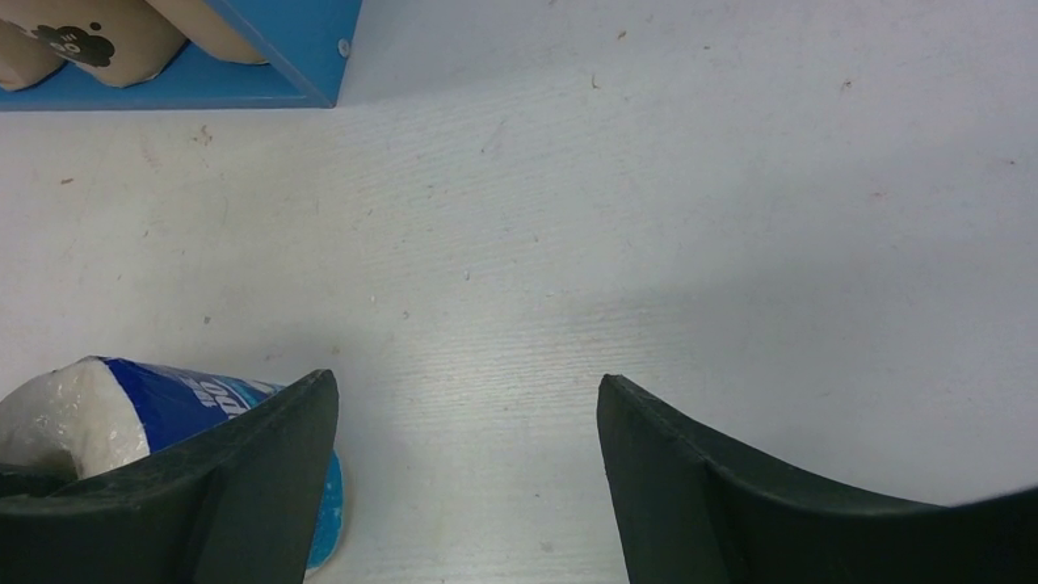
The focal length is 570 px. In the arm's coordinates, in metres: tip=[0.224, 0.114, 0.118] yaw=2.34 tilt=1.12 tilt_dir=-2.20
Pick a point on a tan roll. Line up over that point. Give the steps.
Tan roll: pixel (112, 36)
Where the gripper would land: (558, 408)
Error right in the picture ~ -0.258 m
Error up in the picture ~ 0.225 m
Picture right, in the arm's axes = (cos(yaw), sin(yaw)) = (cos(2.34), sin(2.34)) = (-0.696, 0.718)
Picture up, in the arm's axes = (-sin(yaw), cos(yaw)) = (-0.718, -0.696)
Move = error right * picture right + error up * picture up = -0.258 * (-0.696, 0.718) + 0.225 * (-0.718, -0.696) = (0.018, -0.342) m
New position = tip + move = (0.224, 0.114) + (0.018, -0.342) = (0.242, -0.228) m
Length of the move = sqrt(0.018**2 + (-0.342)**2) = 0.342 m
Already lined up (within 0.02 m)? 0.342 >= 0.02, so no
